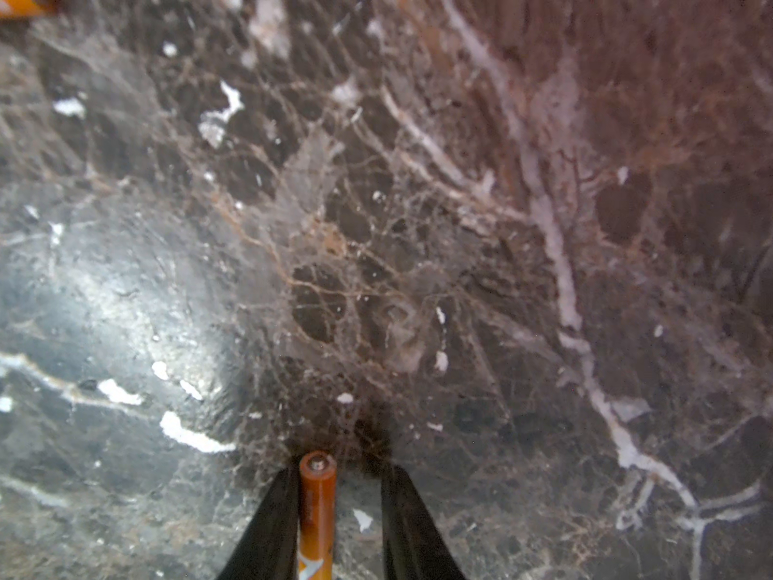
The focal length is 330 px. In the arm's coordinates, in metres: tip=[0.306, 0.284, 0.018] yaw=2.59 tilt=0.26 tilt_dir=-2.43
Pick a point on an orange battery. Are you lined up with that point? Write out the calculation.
Orange battery: at (319, 466)
Spot straight below the gripper: (335, 486)
Error right in the image ≈ -0.005 m
Error up in the image ≈ 0.008 m
Image right, in the arm's axes = (cos(yaw), sin(yaw)) = (cos(2.59), sin(2.59)) = (-0.852, 0.524)
Image up, in the arm's axes = (-sin(yaw), cos(yaw)) = (-0.524, -0.852)
Move = error right * image right + error up * image up = -0.005 * (-0.852, 0.524) + 0.008 * (-0.524, -0.852) = (0.000, -0.009) m
Goal = tip + move = (0.306, 0.284) + (0.000, -0.009) = (0.306, 0.275) m
Length of the move = sqrt(0.000^2 + (-0.009)^2) = 0.009 m
Lined up (within 0.02 m)? 0.009 < 0.02, so yes
